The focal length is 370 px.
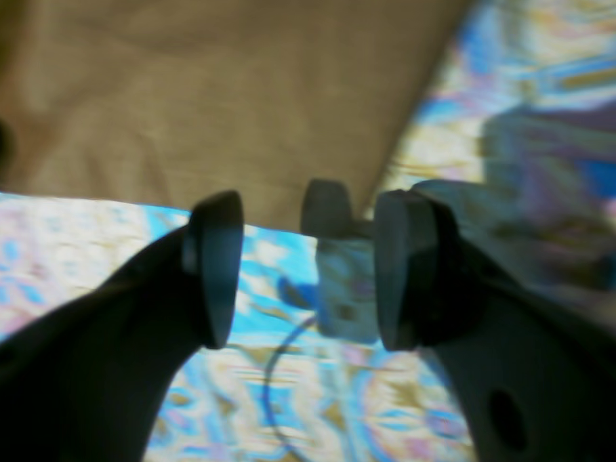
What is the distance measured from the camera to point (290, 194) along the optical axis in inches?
6.76

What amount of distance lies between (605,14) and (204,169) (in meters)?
0.17

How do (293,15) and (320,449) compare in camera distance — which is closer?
(293,15)

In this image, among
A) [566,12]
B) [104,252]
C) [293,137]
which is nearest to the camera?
[566,12]

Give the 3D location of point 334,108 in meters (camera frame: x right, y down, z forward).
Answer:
(0.011, -0.051, 0.153)

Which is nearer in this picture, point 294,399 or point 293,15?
point 293,15

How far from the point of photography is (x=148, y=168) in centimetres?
19.4

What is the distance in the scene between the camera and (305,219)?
0.17 metres

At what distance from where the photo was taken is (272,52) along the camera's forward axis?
155 millimetres

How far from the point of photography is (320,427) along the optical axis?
20.4 centimetres

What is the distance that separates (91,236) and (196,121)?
106 mm

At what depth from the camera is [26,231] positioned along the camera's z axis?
0.24 meters

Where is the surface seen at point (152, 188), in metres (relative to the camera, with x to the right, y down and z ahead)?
(-0.082, -0.022, 0.198)

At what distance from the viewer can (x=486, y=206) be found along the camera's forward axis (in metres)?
0.14

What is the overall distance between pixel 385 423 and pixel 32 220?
0.806 feet

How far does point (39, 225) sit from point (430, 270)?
0.831 ft

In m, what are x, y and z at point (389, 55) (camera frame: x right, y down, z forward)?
(0.031, -0.067, 0.141)

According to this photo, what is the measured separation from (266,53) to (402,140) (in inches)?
2.66

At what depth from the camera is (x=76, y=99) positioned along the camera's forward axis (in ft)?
0.64

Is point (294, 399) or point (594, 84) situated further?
point (294, 399)

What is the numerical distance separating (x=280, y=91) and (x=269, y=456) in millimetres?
210

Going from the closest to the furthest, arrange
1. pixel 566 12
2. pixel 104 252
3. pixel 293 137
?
1. pixel 566 12
2. pixel 293 137
3. pixel 104 252

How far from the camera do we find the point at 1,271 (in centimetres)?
26.6
